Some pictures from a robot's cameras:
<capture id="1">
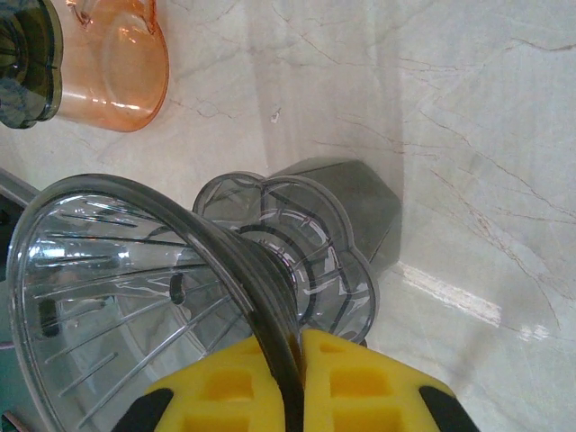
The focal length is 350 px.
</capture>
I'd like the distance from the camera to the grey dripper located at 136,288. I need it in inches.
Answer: about 5 inches
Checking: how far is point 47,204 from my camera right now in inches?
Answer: about 4 inches
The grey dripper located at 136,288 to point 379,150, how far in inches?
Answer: about 6 inches
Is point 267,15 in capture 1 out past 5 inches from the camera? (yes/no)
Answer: yes
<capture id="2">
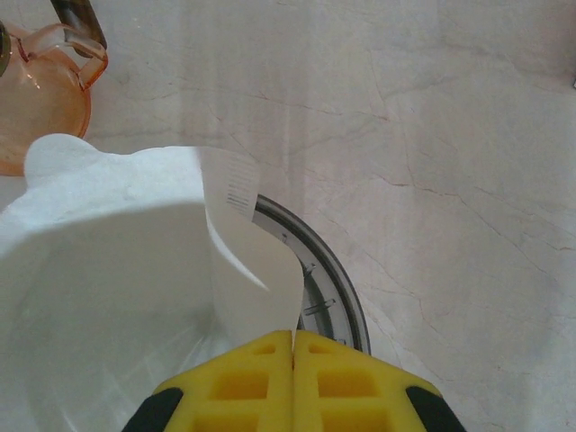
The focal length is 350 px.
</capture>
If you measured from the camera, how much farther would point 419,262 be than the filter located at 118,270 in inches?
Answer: about 6 inches
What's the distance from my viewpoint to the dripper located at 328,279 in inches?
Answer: about 4 inches
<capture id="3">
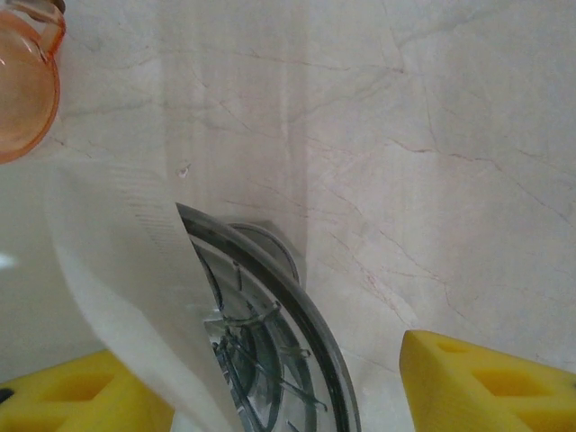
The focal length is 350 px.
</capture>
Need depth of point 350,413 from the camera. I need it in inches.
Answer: about 3 inches
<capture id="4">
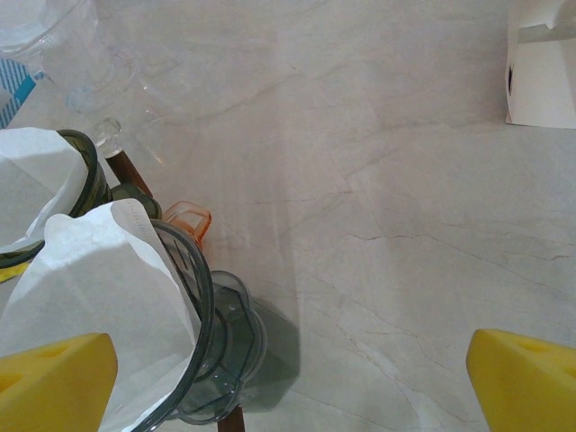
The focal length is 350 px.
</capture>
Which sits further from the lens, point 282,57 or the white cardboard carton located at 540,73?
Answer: point 282,57
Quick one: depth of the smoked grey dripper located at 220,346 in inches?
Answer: about 9 inches
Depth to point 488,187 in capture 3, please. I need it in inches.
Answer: about 9 inches
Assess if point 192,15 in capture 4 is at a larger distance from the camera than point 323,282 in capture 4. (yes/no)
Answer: yes
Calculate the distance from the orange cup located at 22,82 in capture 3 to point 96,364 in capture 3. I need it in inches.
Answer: about 9 inches
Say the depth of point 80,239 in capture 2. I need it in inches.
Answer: about 4 inches
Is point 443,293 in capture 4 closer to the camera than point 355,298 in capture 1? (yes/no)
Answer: no
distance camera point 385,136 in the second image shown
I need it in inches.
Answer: about 11 inches
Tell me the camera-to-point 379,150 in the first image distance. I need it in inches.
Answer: about 8 inches
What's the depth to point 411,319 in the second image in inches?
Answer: about 11 inches
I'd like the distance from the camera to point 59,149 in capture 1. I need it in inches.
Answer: about 15 inches
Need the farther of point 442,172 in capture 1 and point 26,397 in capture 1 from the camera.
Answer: point 26,397 in capture 1
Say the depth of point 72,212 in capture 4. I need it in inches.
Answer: about 8 inches
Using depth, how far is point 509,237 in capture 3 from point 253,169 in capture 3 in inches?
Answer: about 7 inches
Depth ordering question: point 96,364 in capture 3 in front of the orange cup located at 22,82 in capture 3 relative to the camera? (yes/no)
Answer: yes
